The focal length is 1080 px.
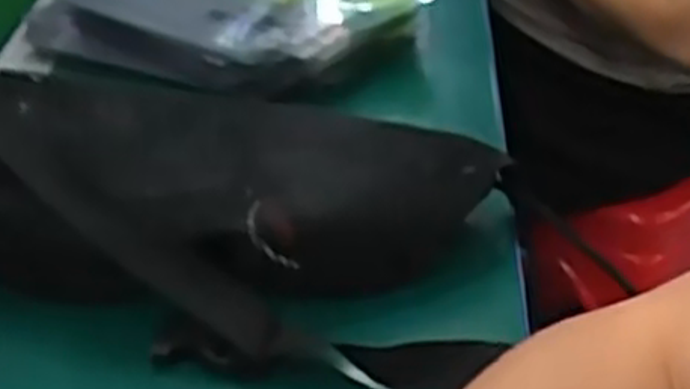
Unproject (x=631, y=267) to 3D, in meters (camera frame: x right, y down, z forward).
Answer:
(0.278, 0.071, 1.021)

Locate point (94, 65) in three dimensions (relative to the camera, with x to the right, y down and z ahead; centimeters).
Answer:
(-15.9, -8.2, 71.1)

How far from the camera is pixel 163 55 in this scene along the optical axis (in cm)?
68.3

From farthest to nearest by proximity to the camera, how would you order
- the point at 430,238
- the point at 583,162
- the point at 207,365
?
the point at 583,162, the point at 430,238, the point at 207,365

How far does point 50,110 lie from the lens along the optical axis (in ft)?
1.790

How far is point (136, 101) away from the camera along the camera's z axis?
54.8 cm

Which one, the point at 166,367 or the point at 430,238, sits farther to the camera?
the point at 430,238

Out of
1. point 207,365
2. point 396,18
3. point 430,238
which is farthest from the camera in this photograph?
point 396,18

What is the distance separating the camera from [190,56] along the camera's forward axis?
2.189 ft

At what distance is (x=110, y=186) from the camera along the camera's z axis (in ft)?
1.743

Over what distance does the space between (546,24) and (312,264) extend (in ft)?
1.624

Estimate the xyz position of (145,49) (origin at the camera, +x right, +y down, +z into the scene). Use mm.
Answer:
(-124, -91, 692)

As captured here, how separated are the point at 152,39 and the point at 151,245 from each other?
0.235m

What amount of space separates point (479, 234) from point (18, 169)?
8.92 inches

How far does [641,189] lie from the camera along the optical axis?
100.9cm

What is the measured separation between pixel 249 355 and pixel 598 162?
22.71 inches

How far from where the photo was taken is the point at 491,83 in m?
0.754

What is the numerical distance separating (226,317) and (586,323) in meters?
0.172

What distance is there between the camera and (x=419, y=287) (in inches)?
21.11

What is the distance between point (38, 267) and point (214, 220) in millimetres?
92

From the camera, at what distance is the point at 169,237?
49.0cm

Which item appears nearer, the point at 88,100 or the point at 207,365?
the point at 207,365

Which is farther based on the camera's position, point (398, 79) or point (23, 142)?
point (398, 79)
